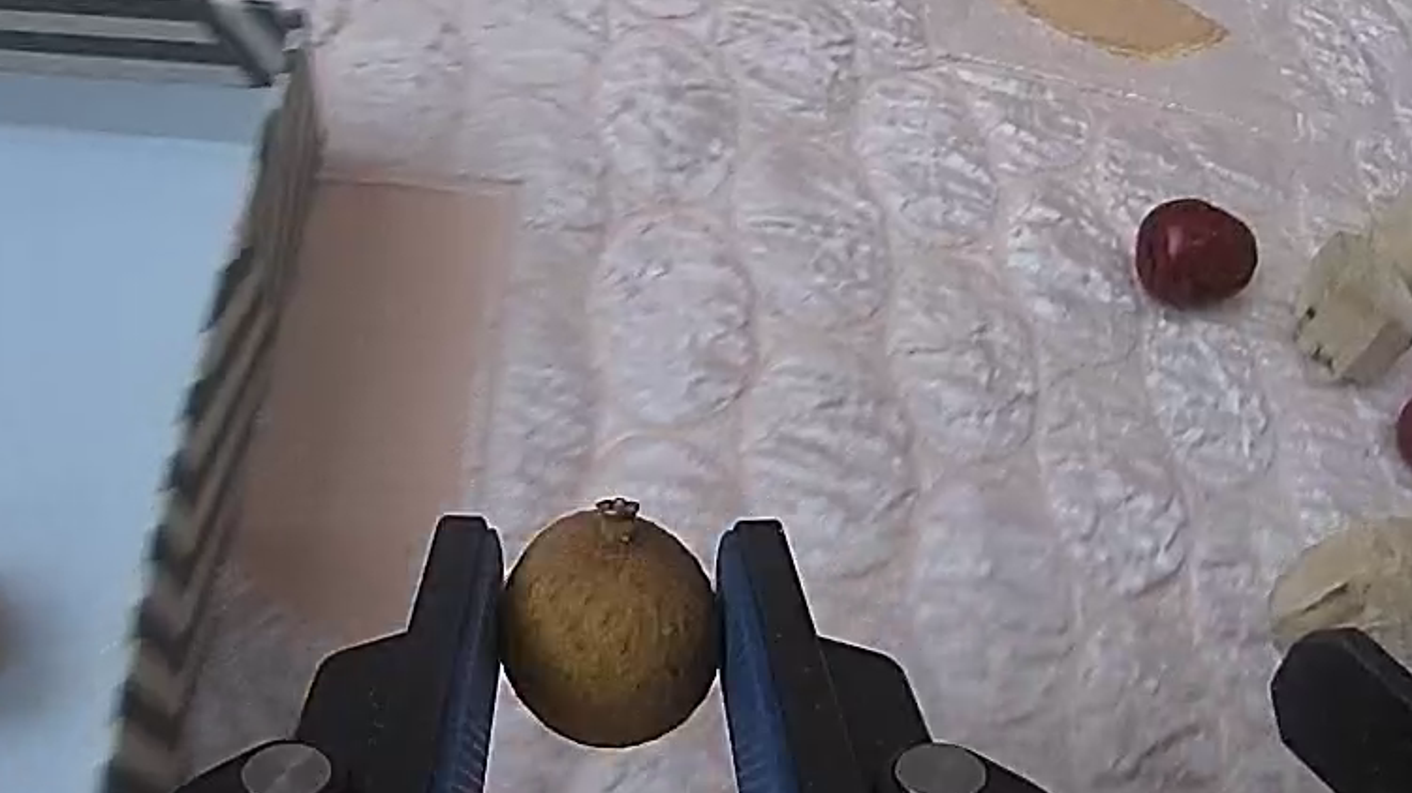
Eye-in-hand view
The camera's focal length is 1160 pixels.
If a grasp were aimed at the exact centre of this view, on which side of the gripper would the striped tray near x=220, y=352 be, left or right? -> left
To blur out the part of the striped tray near x=220, y=352 for privacy, which half of the image can stay sharp, left or right? -> right
